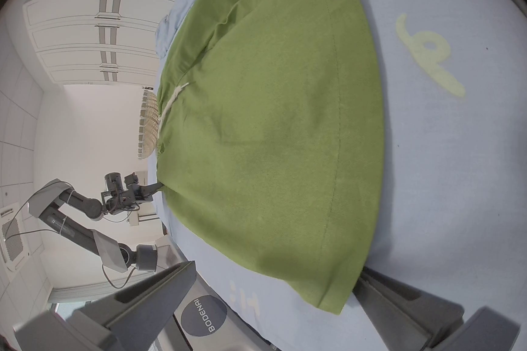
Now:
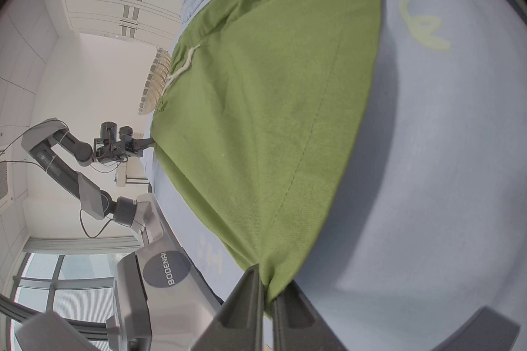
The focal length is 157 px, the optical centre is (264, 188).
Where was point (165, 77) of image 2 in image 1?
[157, 119]
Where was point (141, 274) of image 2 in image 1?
[180, 325]
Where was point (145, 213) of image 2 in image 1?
[167, 257]
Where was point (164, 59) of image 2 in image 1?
[151, 101]
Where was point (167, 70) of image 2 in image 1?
[157, 112]
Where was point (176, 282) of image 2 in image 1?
[216, 328]
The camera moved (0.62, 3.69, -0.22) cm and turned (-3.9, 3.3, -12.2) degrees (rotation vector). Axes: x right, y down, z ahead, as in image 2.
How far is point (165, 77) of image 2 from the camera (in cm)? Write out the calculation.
Match in image 1: (157, 119)
Lens distortion: too large to triangulate
Depth by eye ≈ 41.8 cm
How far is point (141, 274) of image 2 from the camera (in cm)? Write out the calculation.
Match in image 1: (180, 325)
Lens distortion: too large to triangulate
Depth by eye ≈ 18.9 cm
